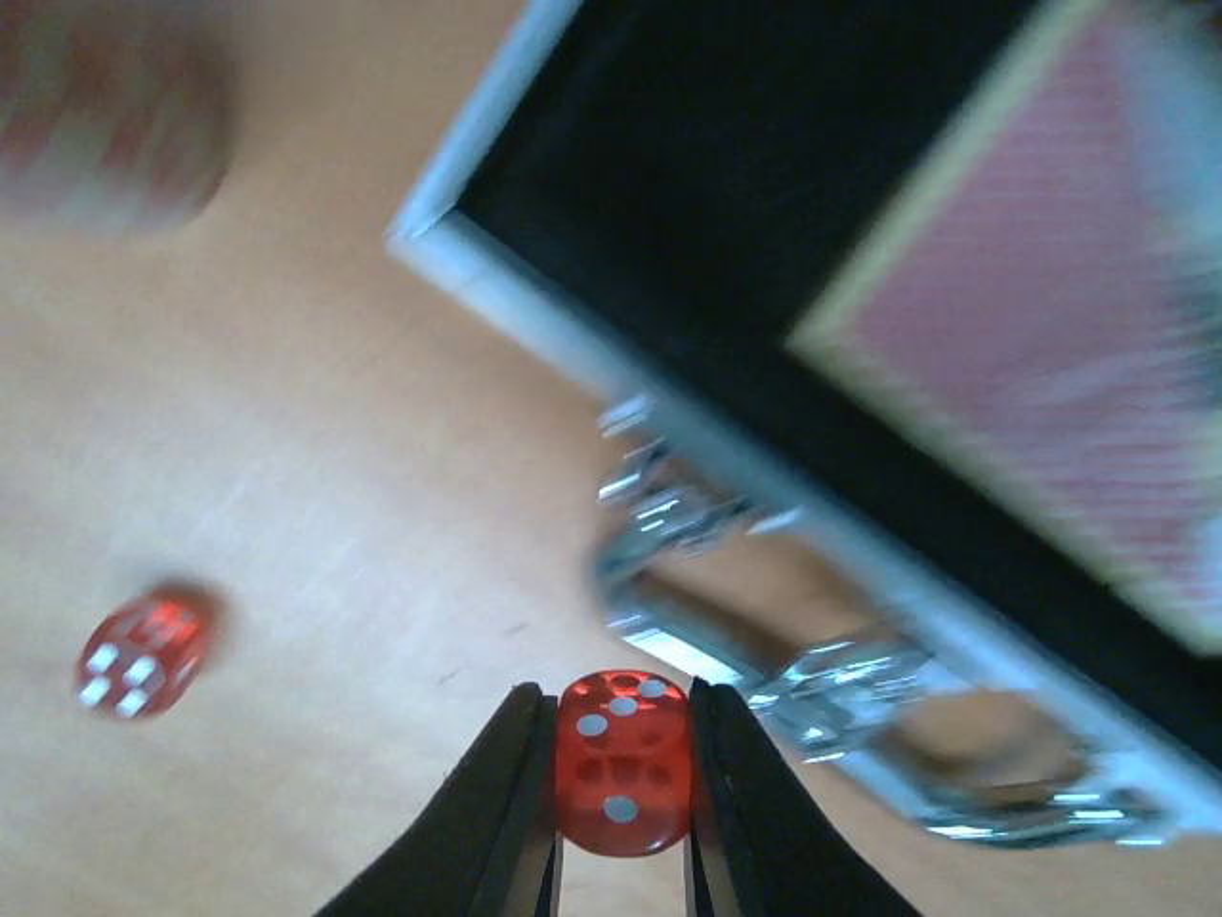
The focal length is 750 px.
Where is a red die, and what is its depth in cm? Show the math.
Position in the image: (621, 725)
Endpoints: (624, 671), (624, 854)
Span in pixels = 854 - 671 = 183 px
True span ~ 2.0 cm
Distance from the camera = focal length * true span / span in pixels = 750 * 2.0 / 183 = 8.2 cm
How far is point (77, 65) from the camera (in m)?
0.10
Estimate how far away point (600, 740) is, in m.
0.09
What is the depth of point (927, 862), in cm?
16.2
